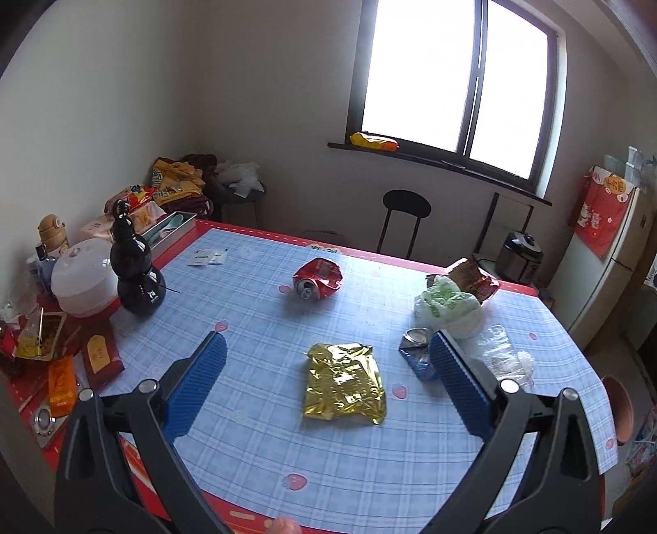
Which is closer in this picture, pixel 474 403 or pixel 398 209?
pixel 474 403

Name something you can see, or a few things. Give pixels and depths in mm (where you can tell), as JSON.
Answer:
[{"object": "crushed blue can", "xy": [416, 353], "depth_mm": 403}, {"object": "black gourd bottle", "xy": [138, 270], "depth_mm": 345}, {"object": "crushed red can", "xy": [317, 279], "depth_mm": 477}, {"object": "white-green bag", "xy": [447, 307], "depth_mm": 402}, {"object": "white lidded bowl", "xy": [84, 279]}, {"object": "crumpled gold foil wrapper", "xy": [343, 384], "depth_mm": 328}]

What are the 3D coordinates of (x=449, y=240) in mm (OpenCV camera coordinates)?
(761, -146, 1465)

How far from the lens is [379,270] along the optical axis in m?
0.62

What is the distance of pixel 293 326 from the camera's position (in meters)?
0.44

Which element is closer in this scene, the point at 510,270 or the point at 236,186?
the point at 236,186

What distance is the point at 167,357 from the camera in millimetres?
335

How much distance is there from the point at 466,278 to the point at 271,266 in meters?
0.43

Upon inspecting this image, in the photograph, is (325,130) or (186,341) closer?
(186,341)

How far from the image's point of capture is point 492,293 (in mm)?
452

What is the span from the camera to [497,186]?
124.2cm

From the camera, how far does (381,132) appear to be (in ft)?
4.20

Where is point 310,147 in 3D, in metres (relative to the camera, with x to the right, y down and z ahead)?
(-0.096, -0.603, 1.219)

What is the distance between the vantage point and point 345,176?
1.29 meters

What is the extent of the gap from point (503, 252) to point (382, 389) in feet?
4.31

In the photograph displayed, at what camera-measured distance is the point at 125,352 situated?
31.5 centimetres

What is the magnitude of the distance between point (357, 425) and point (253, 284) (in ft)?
1.16

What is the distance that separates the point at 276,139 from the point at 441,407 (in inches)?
52.14
